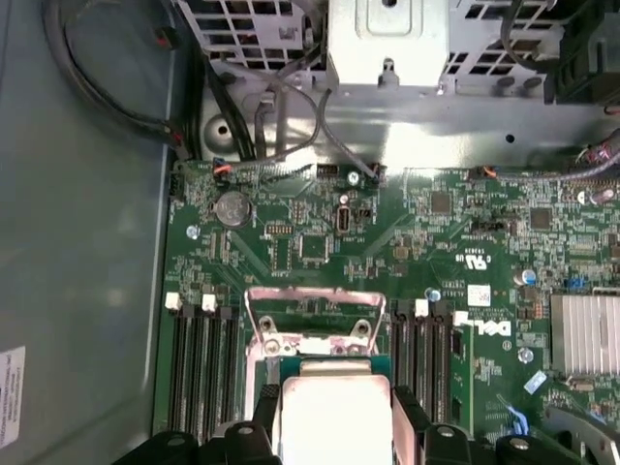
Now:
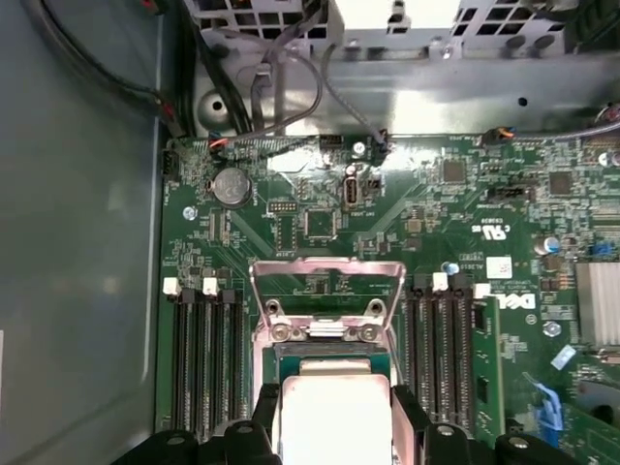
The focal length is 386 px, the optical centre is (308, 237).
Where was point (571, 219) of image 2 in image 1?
[548, 253]
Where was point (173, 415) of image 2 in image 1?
[170, 420]
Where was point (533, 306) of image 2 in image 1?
[509, 333]
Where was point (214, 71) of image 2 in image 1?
[221, 97]
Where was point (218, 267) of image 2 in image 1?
[217, 284]
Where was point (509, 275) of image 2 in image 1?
[487, 303]
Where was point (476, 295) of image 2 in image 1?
[455, 322]
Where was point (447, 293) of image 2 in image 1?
[428, 318]
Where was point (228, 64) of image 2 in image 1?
[234, 90]
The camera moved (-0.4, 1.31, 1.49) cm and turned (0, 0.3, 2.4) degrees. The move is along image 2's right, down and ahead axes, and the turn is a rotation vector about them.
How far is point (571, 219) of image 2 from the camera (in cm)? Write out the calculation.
Match in image 1: (548, 253)
Lens distortion: small
Corrected for the turn = (548, 253) rotated by (0, -0.3, -2.4) degrees = (546, 243)
Shift in x = 546 - 571 = -25 px
Pixels from centre = 546 - 308 = 238 px
Depth = (focal length * move right - pixels from centre * move ahead) / shift = (386 * (-0.4) - 238 * 1.49) / (-25) = (-154.4 - 354.62) / (-25) = -509.02 / (-25) = 20.4 cm
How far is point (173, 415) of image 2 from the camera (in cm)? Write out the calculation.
Match in image 1: (170, 420)
Lens distortion: small
Corrected for the turn = (170, 420) rotated by (0, -0.3, -2.4) degrees = (176, 426)
Shift in y = 426 - 415 = 11 px
Pixels from centre = 426 - 237 = 189 px
Depth = (focal length * move down - pixels from centre * move ahead) / shift = (386 * 1.31 - 189 * 1.49) / 11 = (505.66 - 281.61) / 11 = 224.05 / 11 = 20.4 cm
